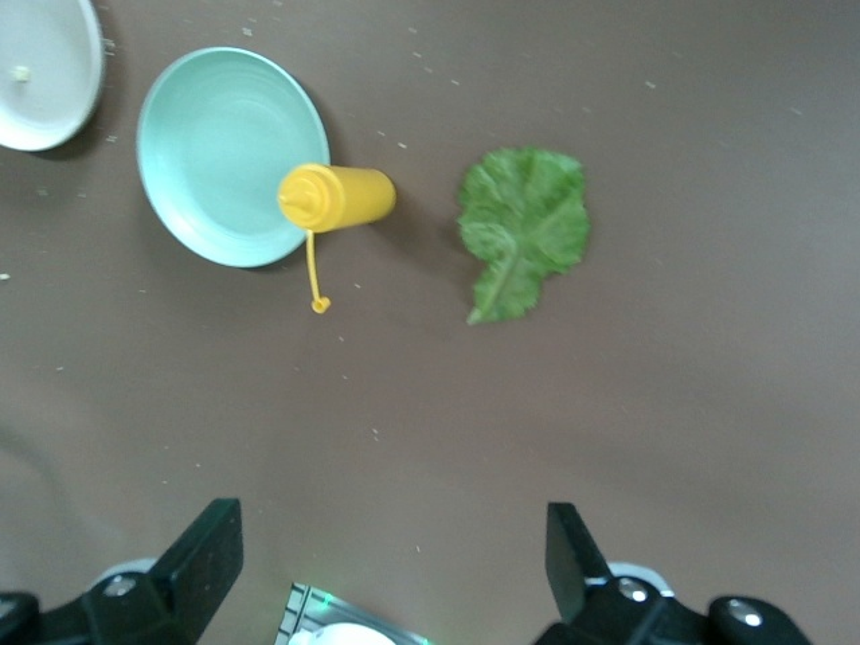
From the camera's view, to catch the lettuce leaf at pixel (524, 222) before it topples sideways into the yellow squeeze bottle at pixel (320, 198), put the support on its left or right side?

Left

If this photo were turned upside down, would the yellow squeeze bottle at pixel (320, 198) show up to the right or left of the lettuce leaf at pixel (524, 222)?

Right

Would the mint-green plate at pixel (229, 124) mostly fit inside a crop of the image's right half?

No

